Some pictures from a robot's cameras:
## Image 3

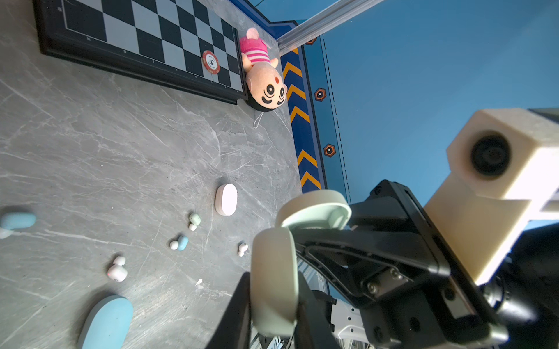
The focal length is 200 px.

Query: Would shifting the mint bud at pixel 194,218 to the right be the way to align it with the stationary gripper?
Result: Yes.
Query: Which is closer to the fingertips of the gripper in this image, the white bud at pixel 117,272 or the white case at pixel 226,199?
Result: The white bud.
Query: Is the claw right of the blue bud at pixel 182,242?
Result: Yes.
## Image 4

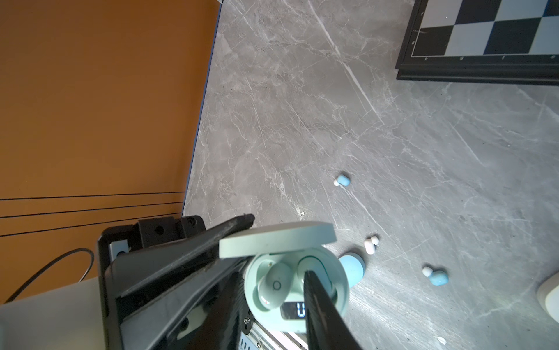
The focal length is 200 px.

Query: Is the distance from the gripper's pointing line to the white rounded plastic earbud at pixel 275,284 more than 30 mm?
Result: No.
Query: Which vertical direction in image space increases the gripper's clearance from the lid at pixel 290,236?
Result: Down.
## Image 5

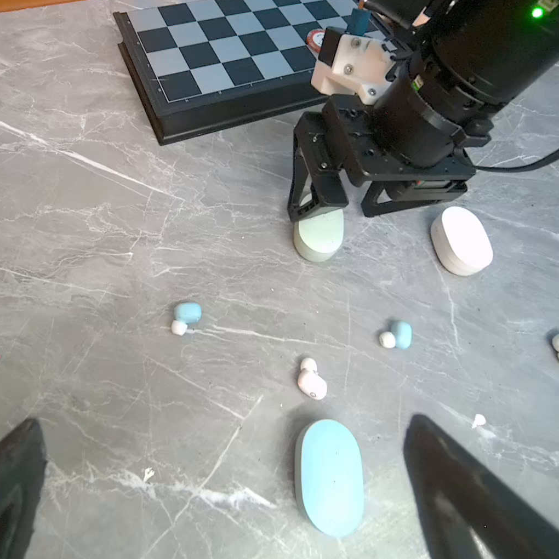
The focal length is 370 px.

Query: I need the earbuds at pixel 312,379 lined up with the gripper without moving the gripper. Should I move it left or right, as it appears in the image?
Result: Left.
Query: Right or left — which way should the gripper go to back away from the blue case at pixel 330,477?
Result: Left.
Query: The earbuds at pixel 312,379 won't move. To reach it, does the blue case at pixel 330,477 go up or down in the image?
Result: Up.
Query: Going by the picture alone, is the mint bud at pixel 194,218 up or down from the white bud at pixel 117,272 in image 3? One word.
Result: Up.
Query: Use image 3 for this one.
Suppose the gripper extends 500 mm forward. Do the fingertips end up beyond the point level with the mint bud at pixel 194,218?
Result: Yes.
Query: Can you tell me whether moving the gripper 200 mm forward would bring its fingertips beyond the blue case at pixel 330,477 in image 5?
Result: Yes.
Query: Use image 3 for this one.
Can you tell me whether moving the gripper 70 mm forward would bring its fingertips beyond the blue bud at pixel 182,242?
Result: No.
